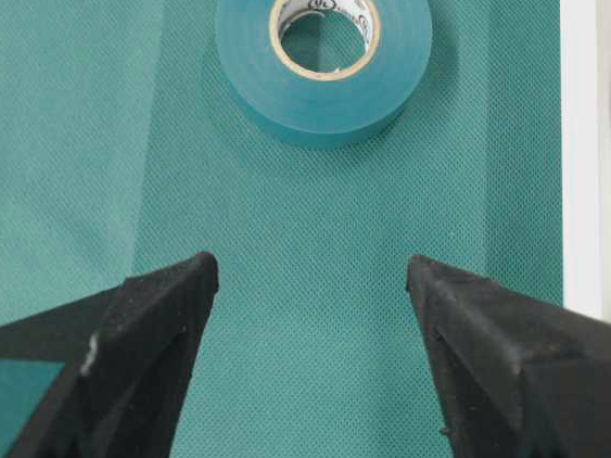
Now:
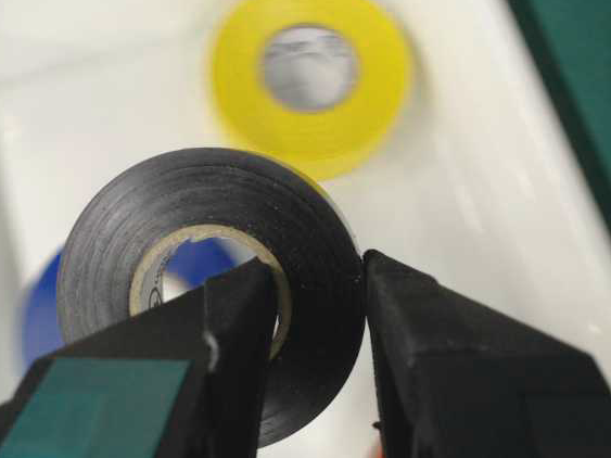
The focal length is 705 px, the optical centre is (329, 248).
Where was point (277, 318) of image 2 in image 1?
moved
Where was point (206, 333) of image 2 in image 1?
on the gripper
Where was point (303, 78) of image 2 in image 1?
out of view
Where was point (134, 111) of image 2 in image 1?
out of view
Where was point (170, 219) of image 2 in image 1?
out of view
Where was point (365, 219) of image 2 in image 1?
out of view
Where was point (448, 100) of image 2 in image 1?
out of view
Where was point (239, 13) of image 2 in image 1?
out of view
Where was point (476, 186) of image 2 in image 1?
out of view
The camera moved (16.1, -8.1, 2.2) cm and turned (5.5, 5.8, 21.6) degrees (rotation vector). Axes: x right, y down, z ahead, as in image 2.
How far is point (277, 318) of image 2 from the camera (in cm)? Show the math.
In image 1: it moved, so can't triangulate
Estimated depth ≈ 15.1 cm
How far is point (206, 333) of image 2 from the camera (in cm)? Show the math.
In image 1: it moves with the camera, so can't triangulate
Estimated depth ≈ 9.8 cm
